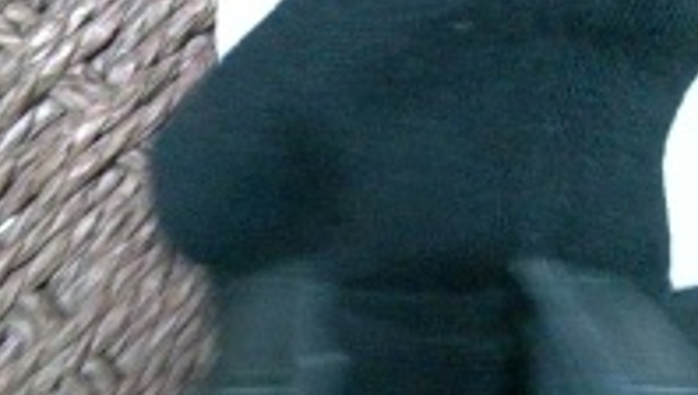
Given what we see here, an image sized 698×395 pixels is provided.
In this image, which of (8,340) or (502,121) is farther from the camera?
(8,340)

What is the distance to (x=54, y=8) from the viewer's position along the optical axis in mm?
109

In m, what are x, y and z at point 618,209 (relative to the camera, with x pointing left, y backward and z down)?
(-0.030, -0.084, 0.001)

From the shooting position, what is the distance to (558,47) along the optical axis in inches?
2.97

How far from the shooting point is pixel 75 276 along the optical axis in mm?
110

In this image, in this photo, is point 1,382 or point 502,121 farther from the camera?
point 1,382

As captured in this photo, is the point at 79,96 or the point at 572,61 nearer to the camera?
the point at 572,61

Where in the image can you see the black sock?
(470, 82)

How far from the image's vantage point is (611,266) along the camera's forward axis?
0.279 ft

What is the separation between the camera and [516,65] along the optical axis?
7.6cm

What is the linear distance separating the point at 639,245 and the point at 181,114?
5.3 cm

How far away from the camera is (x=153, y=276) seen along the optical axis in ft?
0.365

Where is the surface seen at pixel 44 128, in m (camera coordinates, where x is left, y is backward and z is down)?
(0.043, -0.109, -0.009)

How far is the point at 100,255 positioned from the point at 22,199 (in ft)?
0.043

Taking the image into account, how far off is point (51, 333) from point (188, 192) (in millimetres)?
39

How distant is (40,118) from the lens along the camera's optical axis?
0.358 feet

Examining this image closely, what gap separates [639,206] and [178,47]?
0.218 ft

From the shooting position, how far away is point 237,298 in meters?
0.089
